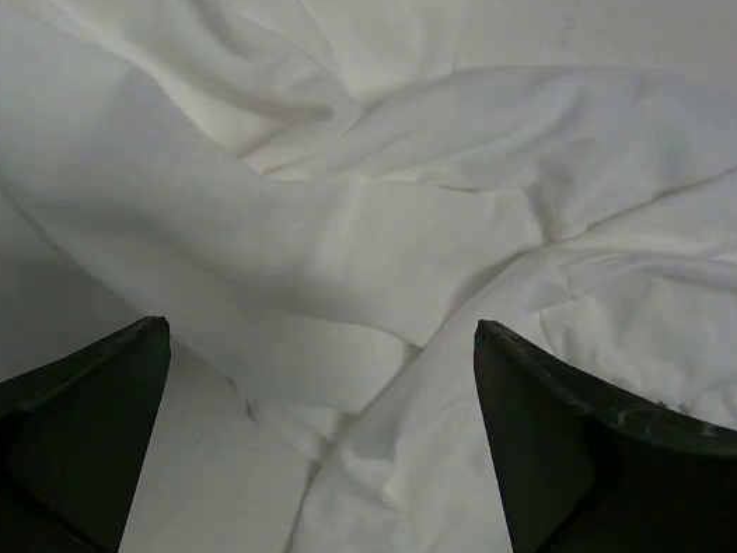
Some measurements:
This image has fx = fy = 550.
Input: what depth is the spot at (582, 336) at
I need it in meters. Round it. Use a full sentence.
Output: From the lens, the spot at (582, 336) is about 0.28 m away.
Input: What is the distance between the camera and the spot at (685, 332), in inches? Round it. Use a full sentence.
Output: The z-distance from the camera to the spot at (685, 332) is 11 in.
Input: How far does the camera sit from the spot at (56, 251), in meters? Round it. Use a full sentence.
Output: Measured from the camera, the spot at (56, 251) is 0.20 m away.
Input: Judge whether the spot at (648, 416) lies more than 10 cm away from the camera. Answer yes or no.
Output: No
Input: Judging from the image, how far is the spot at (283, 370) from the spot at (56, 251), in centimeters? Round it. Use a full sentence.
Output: The spot at (56, 251) lies at a distance from the spot at (283, 370) of about 10 cm.
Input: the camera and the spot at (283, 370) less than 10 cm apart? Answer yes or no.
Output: No
